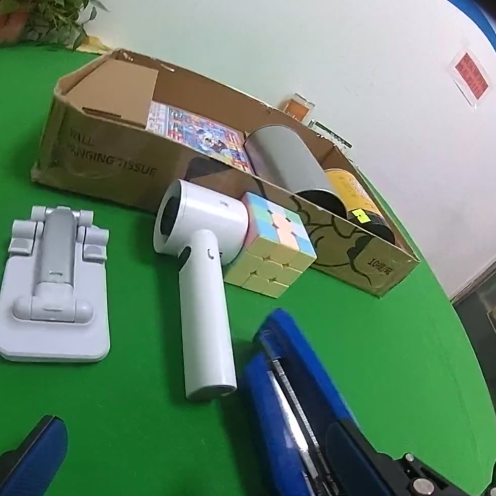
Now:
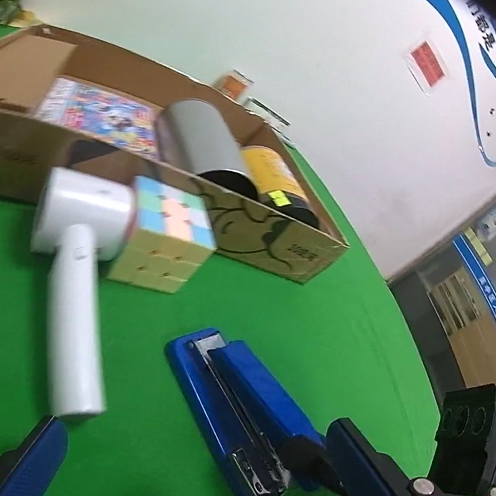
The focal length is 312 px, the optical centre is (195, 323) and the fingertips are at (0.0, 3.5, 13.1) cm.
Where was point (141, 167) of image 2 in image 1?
[250, 184]
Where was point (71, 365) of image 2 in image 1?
[210, 345]
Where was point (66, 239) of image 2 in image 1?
[196, 242]
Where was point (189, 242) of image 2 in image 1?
[297, 251]
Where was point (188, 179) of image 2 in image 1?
[288, 197]
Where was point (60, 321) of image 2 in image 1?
[198, 309]
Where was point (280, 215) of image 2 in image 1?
[363, 231]
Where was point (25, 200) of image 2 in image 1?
[140, 208]
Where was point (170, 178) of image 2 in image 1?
[274, 196]
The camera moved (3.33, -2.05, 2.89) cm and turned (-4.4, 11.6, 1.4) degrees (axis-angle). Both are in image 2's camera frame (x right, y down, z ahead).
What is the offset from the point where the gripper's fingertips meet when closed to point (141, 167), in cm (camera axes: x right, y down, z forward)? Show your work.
Same point in image 1: (250, 184)
Lens distortion: too large to triangulate
Estimated depth: about 20.2 cm
Right of the camera: about -3.9 cm
Down from the camera: about -11.2 cm
From the fingertips = (right, down, depth) - fingertips = (-3.9, -11.2, 20.2) - (0.0, 3.5, 13.1) = (-3.9, -14.7, 7.1) cm
Between the fingers? no
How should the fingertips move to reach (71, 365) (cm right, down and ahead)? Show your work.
Same point in image 1: (210, 345)
Lens distortion: too large to triangulate
Estimated depth: about 13.9 cm
Right of the camera: about -5.9 cm
Down from the camera: about 2.0 cm
From the fingertips = (right, down, depth) - fingertips = (-5.9, 2.0, 13.9) - (0.0, 3.5, 13.1) = (-5.9, -1.5, 0.8) cm
Between the fingers? no
